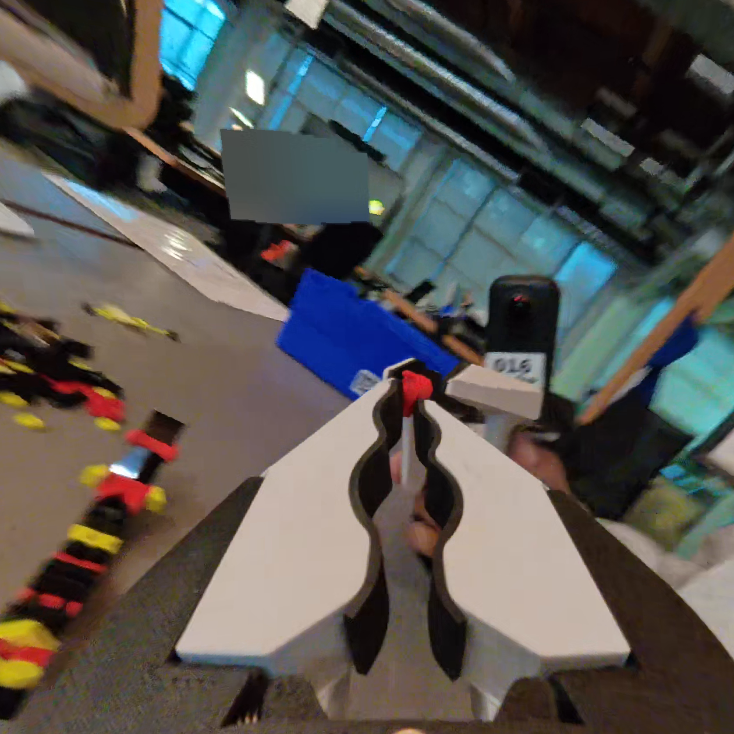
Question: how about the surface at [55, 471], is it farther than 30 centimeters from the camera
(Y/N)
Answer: N.

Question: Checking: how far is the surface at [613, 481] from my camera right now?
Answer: 220.8 centimeters.

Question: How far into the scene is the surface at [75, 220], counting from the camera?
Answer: 59.4 centimeters.

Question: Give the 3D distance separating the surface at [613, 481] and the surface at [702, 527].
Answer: 180.8 centimeters.

